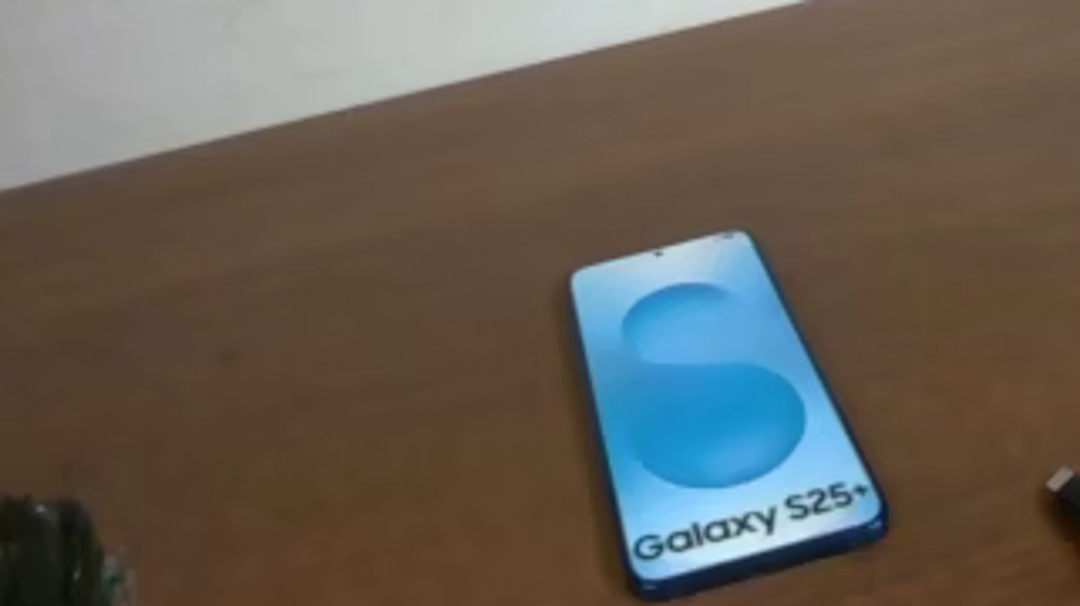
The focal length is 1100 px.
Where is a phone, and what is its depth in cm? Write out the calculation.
Position in the image: (735, 466)
Opposite edges: (599, 441), (823, 378)
Size in pixels = sqrt((823 - 599)**2 + (441 - 378)**2) = 233 px
True size ~ 7.4 cm
Distance from the camera = focal length * true size / size in pixels = 1100 * 7.4 / 233 = 34.9 cm
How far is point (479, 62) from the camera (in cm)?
62.5
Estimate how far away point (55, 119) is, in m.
0.59
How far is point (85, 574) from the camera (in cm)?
9.8
